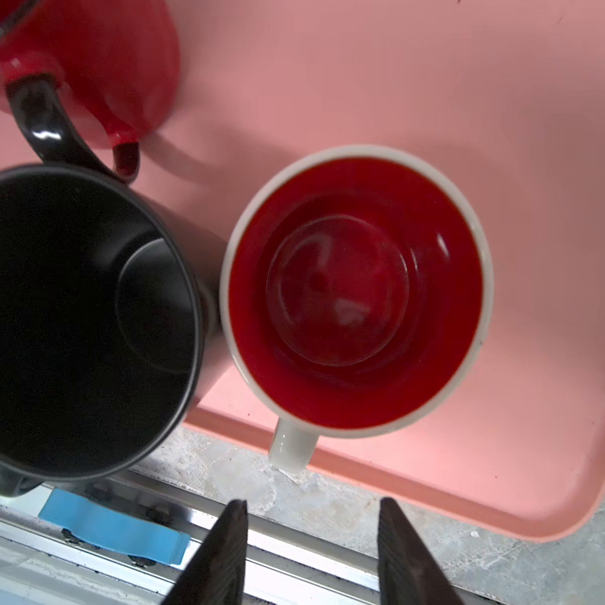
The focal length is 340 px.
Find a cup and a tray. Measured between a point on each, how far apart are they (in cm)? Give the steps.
Cup: pixel (358, 286), depth: about 17.6 cm
Tray: pixel (593, 114), depth: about 17.3 cm
Offset in the image plane: about 14.4 cm
Depth offset = 17.6 - 17.3 = 0.3 cm
Straight-line distance = sqrt(offset in the image plane^2 + depth offset^2) = sqrt(14.4^2 + 0.3^2) = 14.4 cm
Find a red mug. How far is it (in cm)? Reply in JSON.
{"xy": [85, 59], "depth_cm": 11.7}
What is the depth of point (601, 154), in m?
0.175
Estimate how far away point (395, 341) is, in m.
0.170
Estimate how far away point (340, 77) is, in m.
0.173
